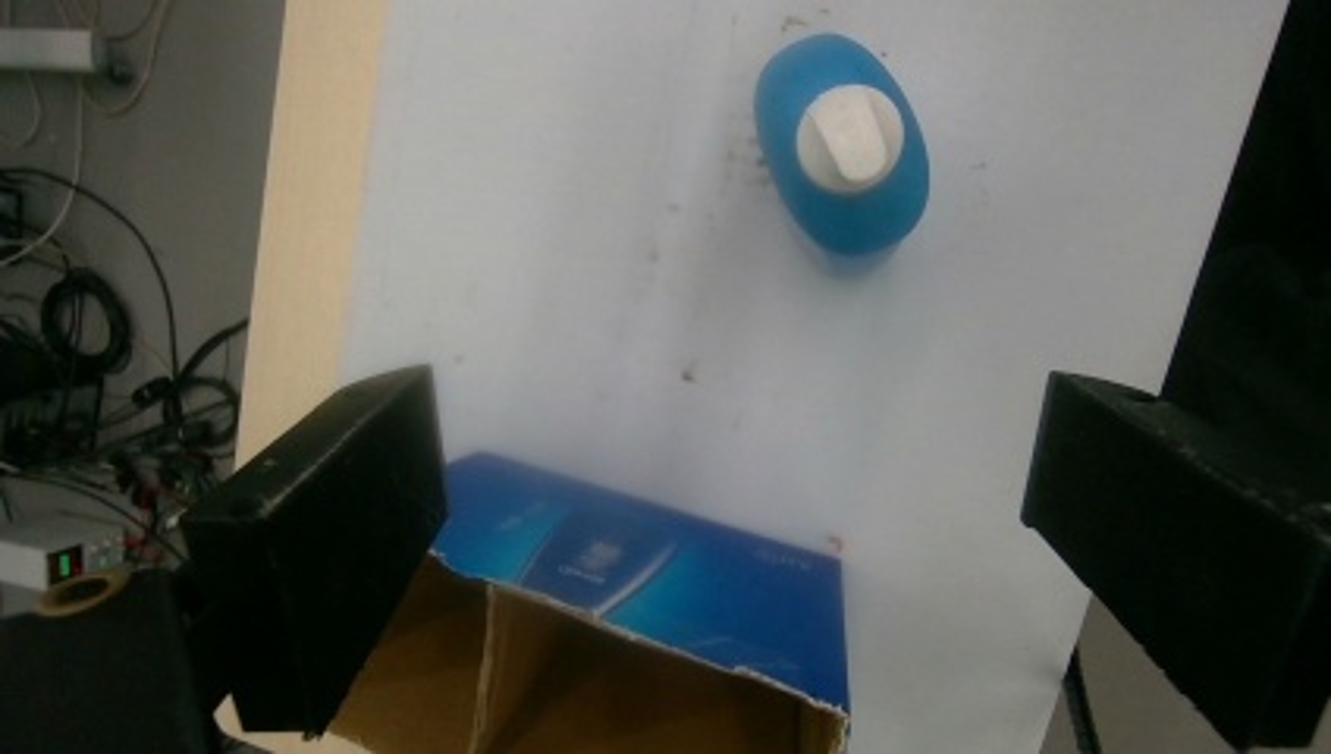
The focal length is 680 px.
how wide would u say the blue bottle @ column 839, row 130 is
(A) 0.047 m (B) 0.098 m
A
Can u tell how long the blue bottle @ column 839, row 130 is
(A) 0.081 m (B) 0.123 m
A
